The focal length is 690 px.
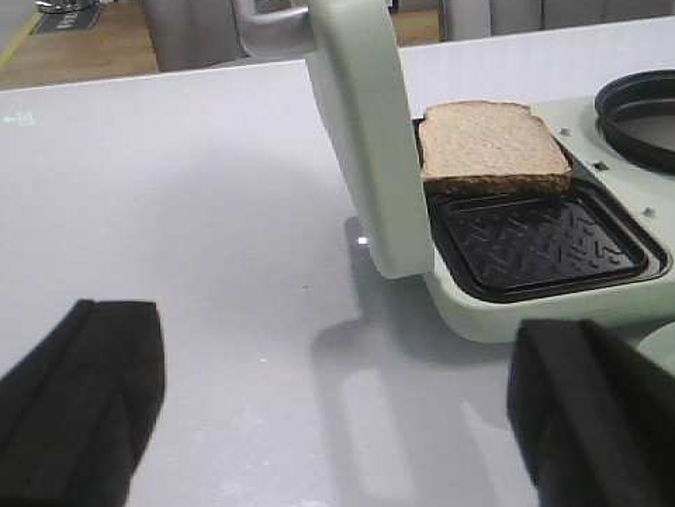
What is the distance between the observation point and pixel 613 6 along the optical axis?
131.4cm

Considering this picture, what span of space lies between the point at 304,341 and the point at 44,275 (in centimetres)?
22.8

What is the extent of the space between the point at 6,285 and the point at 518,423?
1.721ft

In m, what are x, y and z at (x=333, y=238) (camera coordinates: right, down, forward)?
(-0.003, -0.012, 0.567)

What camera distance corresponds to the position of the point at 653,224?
0.456 metres

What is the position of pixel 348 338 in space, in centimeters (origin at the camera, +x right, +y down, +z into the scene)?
(0.7, 5.7, 47.5)

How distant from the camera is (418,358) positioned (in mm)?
456

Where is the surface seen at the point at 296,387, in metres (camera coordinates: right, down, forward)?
(-0.026, 0.084, 0.444)

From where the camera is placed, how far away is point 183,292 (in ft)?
1.724

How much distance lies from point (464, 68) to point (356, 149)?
55.9 centimetres

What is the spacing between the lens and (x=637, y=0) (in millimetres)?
1284

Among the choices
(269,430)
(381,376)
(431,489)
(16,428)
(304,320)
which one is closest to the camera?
(16,428)

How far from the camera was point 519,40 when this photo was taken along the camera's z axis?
905 mm

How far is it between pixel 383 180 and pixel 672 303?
214 mm

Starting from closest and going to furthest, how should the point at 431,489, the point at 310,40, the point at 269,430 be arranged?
the point at 310,40, the point at 431,489, the point at 269,430

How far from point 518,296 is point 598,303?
0.048 meters

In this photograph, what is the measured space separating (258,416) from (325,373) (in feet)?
0.168

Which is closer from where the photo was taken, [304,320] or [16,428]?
[16,428]

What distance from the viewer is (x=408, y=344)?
0.466 m

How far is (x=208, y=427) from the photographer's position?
42.3 cm

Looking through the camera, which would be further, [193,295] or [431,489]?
[193,295]

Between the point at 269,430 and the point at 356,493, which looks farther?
the point at 269,430

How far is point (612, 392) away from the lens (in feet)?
0.293
